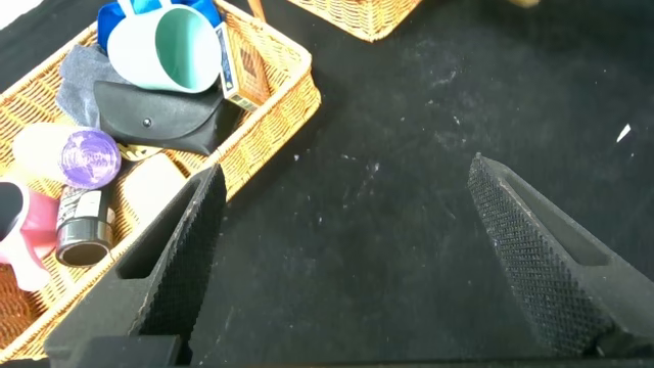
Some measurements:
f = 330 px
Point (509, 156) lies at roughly 0.322m from the camera.
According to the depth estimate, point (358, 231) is 0.322m from the camera.
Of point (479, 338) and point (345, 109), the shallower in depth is point (479, 338).
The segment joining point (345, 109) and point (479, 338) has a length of 0.263m.
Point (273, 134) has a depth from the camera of 0.360m.
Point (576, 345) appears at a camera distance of 0.069m.
